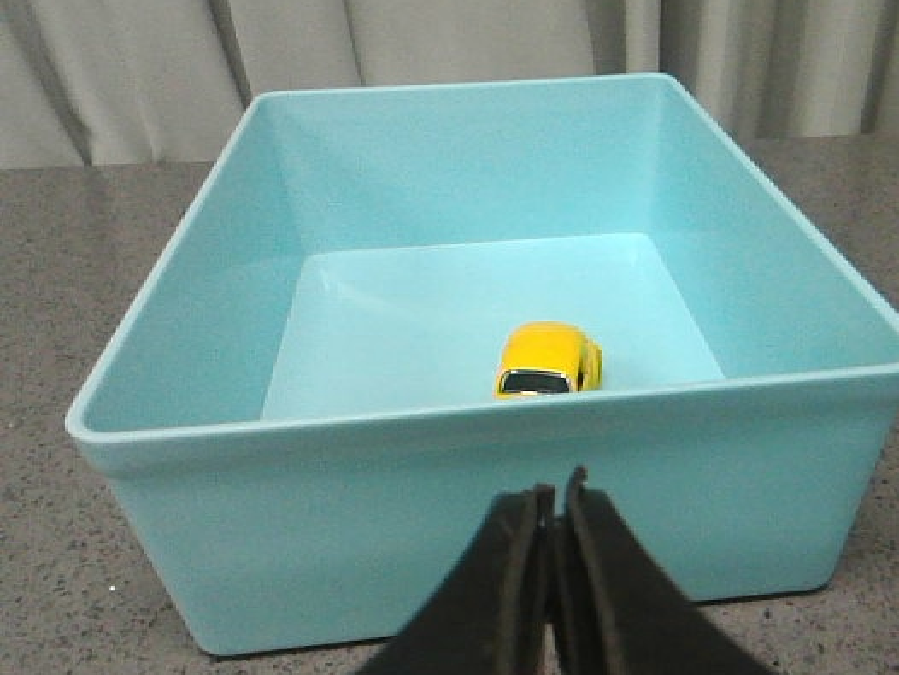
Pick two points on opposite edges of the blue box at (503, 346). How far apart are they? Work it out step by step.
Actual size ≈ 24.0 cm
Edges: (77, 394), (887, 303)
Size in pixels = √((887 - 77)² + (394 - 303)²) = 815 px
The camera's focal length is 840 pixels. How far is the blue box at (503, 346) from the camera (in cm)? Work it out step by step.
Depth = focal length · actual size / size in pixels = 840 · 24.0 / 815 = 24.7 cm
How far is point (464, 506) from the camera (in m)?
0.245
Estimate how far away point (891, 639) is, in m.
0.281
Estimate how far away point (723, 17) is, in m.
0.660
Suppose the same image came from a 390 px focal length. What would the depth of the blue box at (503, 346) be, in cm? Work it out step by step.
Depth = focal length · actual size / size in pixels = 390 · 24.0 / 815 = 11.5 cm
